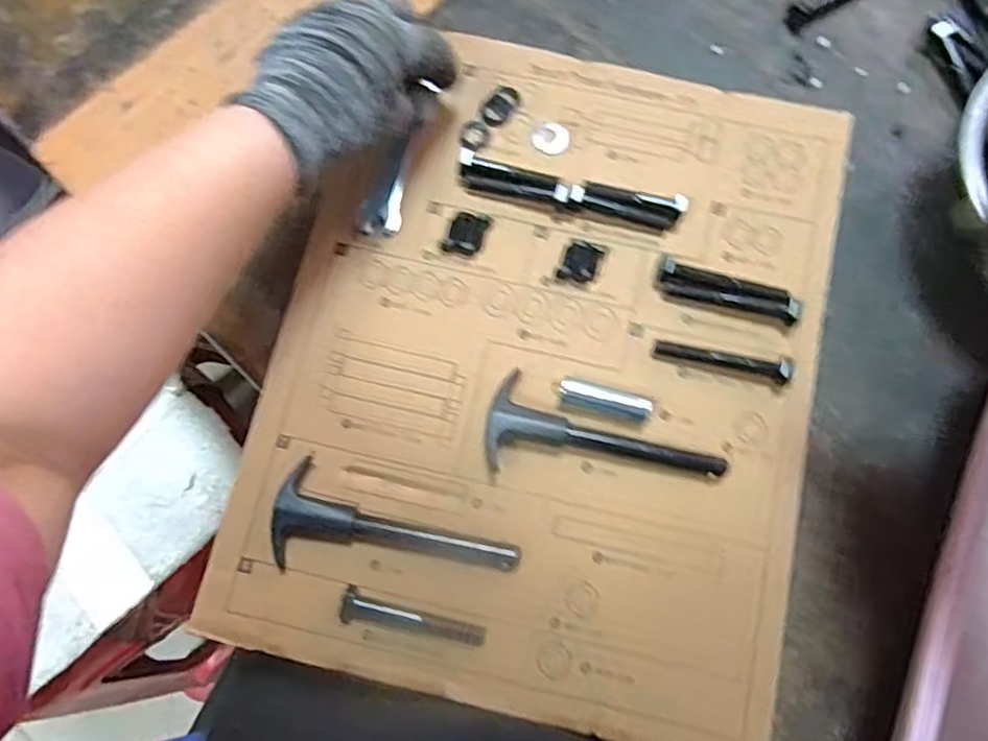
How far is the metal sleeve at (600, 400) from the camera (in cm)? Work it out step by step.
Edges: (558, 388), (653, 412)
Real size: about 5.4 cm
Size in pixels = sqrt((653 - 558)^2 + (412 - 388)^2) = 98 px
Focal length: about 700 px
Depth = focal length * real size / size in pixels = 700 * 5.4 / 98 = 38.6 cm
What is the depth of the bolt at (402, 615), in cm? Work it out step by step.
Edges: (340, 603), (485, 628)
Real size: about 7.6 cm
Size in pixels = sqrt((485 - 340)^2 + (628 - 603)^2) = 147 px
Depth = focal length * real size / size in pixels = 700 * 7.6 / 147 = 36.2 cm
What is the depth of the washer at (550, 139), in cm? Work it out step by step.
Edges: (530, 139), (570, 139)
Real size: about 2.4 cm
Size in pixels = 570 - 530 = 40 px
Depth = focal length * real size / size in pixels = 700 * 2.4 / 40 = 42.0 cm
